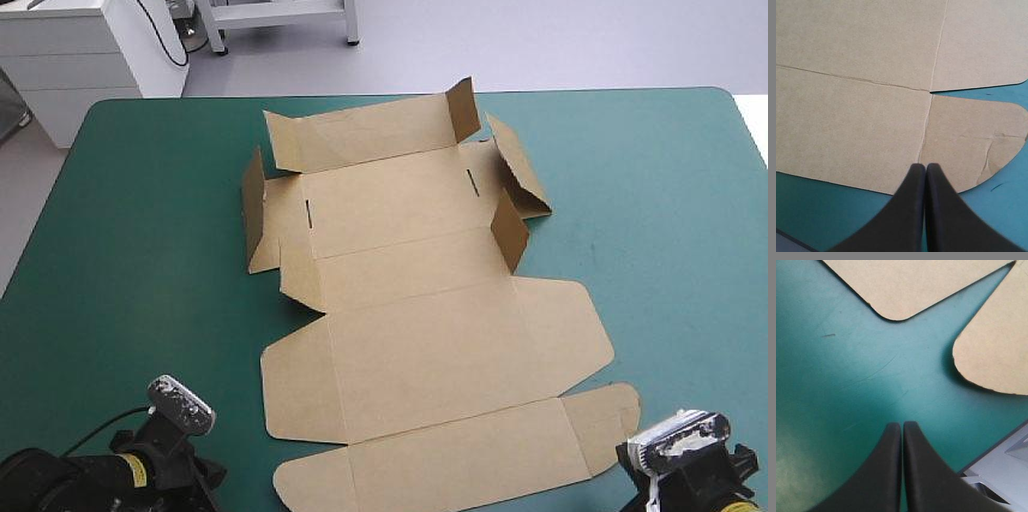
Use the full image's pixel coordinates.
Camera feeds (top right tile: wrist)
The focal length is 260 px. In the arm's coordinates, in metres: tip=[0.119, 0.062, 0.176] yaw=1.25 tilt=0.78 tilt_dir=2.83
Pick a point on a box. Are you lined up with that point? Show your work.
Box: at (860, 121)
Spot straight below the gripper: (923, 202)
Gap right in the picture ~ -0.058 m
Gap up in the picture ~ 0.069 m
Picture right, in the arm's axes = (cos(yaw), sin(yaw)) = (cos(1.25), sin(1.25)) = (0.315, 0.949)
Picture up, in the arm's axes = (-sin(yaw), cos(yaw)) = (-0.949, 0.315)
Move = gap right * picture right + gap up * picture up = -0.058 * (0.315, 0.949) + 0.069 * (-0.949, 0.315) = (-0.084, -0.033) m
Goal = tip + move = (0.119, 0.062) + (-0.084, -0.033) = (0.035, 0.029) m
Distance to move = sqrt((-0.084)**2 + (-0.033)**2) = 0.090 m
Lined up (within 0.02 m)? 0.090 >= 0.02, so no
